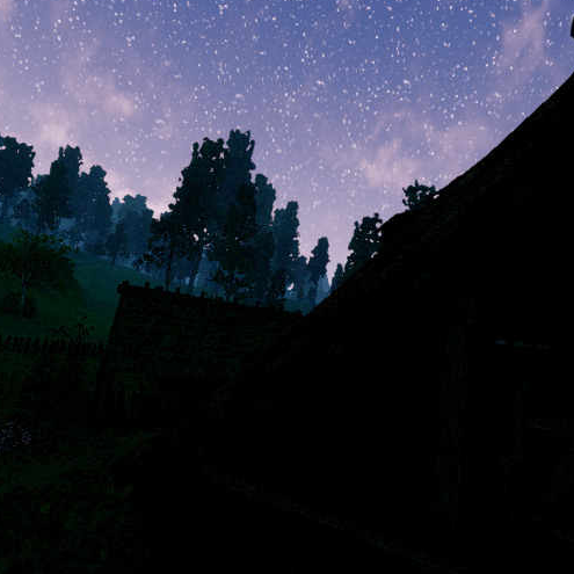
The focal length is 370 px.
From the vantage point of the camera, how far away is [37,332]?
39.9m

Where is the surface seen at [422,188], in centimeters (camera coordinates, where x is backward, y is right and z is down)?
(-7199, 2661, -1937)

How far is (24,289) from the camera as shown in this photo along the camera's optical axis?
4283 cm

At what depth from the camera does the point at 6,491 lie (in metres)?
10.7

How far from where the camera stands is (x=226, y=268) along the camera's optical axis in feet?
253

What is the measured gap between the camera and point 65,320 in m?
49.5

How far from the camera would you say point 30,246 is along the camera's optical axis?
4146 centimetres

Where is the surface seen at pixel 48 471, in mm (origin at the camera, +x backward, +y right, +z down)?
(-12870, -8130, 6267)

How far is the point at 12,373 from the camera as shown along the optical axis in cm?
2610

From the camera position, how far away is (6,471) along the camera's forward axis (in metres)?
12.4

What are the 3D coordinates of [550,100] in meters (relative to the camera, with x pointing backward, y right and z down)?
(-2.92, 2.11, -1.50)

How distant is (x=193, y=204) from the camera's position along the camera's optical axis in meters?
73.9
